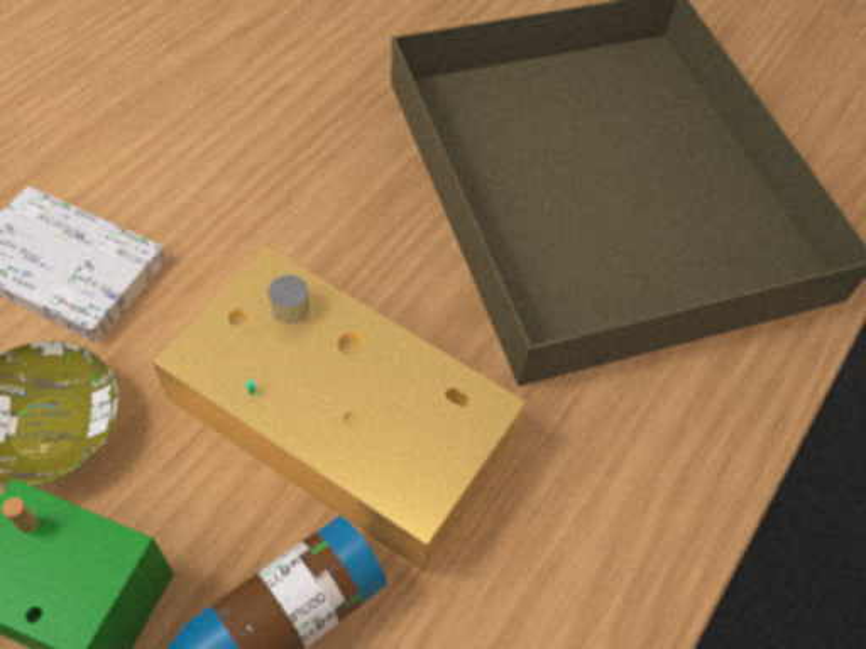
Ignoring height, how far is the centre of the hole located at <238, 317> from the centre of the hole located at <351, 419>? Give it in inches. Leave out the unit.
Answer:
3.6
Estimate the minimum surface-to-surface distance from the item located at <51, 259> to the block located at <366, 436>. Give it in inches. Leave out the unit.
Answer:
2.3
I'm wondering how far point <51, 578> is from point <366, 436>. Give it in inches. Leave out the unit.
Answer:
6.4
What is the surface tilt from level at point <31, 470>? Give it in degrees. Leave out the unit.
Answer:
34
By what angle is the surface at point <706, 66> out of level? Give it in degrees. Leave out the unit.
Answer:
90
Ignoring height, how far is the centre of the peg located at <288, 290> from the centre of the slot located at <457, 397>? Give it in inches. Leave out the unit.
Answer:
4.3
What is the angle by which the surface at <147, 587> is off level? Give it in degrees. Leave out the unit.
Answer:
90
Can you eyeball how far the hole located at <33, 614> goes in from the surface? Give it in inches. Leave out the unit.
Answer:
0.5
